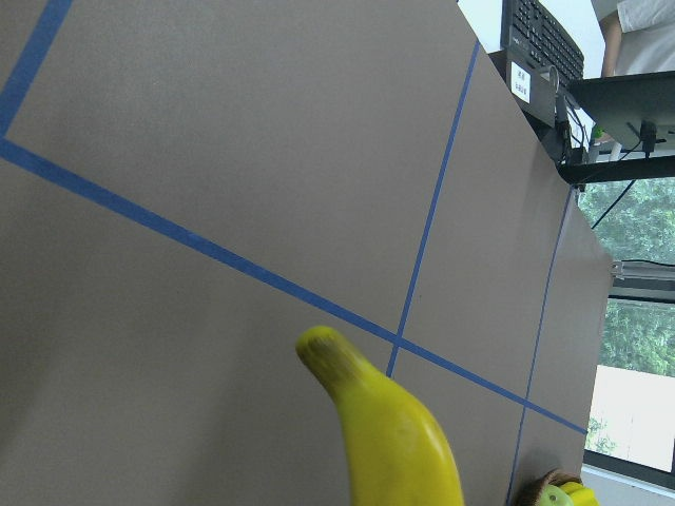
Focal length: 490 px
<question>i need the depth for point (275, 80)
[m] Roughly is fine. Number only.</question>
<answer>0.38</answer>
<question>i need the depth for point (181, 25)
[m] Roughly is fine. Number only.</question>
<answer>0.32</answer>
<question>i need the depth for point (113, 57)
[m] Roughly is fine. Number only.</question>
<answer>0.29</answer>
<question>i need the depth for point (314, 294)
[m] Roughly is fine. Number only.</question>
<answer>0.42</answer>
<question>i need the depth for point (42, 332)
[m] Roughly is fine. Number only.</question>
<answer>0.27</answer>
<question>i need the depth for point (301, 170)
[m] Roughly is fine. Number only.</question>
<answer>0.40</answer>
